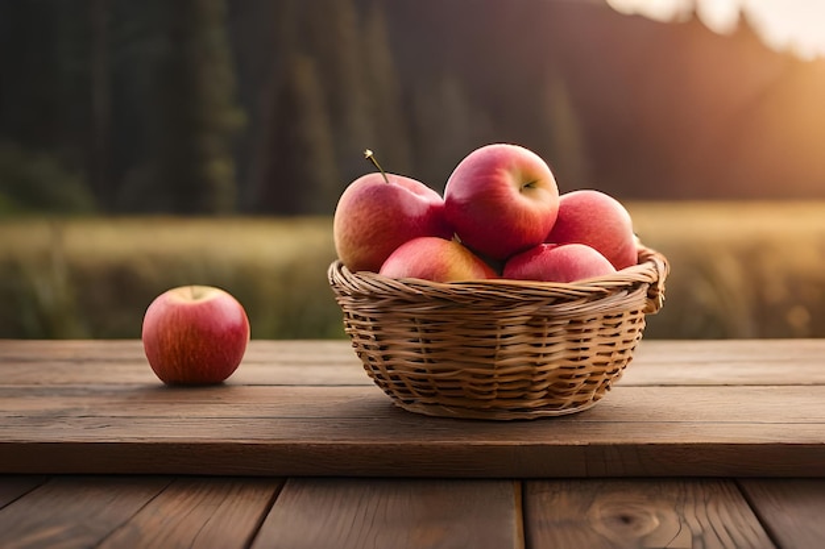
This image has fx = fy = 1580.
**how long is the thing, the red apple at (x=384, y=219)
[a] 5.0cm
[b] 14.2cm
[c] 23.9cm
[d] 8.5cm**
d

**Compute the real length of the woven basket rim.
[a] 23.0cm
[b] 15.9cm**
a

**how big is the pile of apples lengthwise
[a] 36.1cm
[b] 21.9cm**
b

